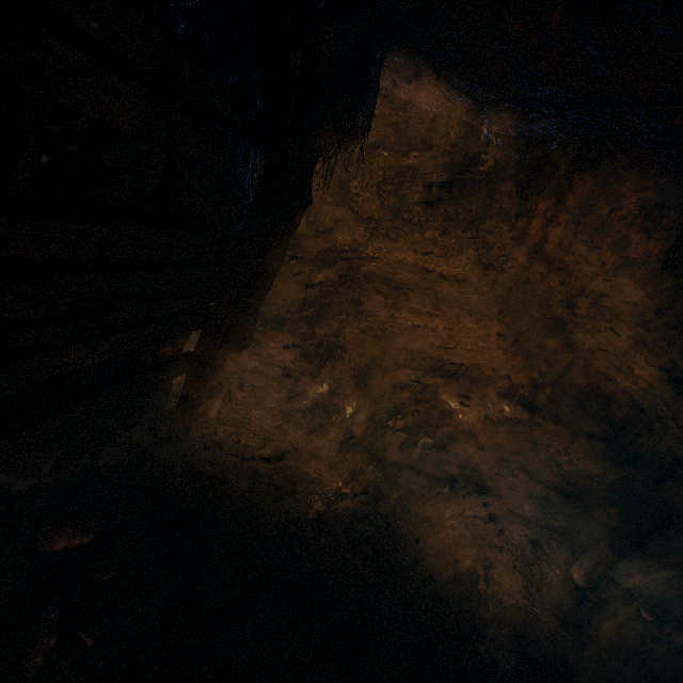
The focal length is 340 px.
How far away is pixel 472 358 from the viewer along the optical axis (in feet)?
16.0

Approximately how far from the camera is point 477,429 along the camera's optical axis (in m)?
5.32

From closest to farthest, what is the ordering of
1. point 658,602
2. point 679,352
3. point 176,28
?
point 176,28 < point 679,352 < point 658,602

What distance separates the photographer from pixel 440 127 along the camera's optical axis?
4352 millimetres

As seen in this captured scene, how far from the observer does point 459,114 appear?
419cm

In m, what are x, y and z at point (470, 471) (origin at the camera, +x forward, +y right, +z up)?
(5.58, 2.10, -2.12)

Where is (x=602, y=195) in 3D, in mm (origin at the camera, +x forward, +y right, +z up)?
(3676, 2809, 1568)

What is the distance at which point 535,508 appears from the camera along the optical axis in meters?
5.54

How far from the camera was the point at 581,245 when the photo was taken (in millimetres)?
4090

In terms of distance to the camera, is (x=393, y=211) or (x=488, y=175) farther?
(x=393, y=211)

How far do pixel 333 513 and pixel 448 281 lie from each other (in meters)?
3.23

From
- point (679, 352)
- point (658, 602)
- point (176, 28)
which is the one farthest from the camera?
point (658, 602)

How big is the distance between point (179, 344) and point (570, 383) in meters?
5.01

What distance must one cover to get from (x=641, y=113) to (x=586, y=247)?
76.2 inches

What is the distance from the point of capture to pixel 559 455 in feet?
16.9

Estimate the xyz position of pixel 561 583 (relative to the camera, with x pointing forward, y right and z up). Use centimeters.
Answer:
(475, 307, -336)

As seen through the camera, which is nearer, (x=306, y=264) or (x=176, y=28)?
(x=176, y=28)

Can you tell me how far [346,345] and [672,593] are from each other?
6.10 metres

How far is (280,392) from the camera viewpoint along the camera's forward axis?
5707 millimetres

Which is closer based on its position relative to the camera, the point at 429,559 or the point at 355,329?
the point at 429,559

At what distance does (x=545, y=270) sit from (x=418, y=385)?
2238 mm

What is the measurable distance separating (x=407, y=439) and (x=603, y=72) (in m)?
4.48

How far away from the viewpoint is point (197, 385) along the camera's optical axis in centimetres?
371
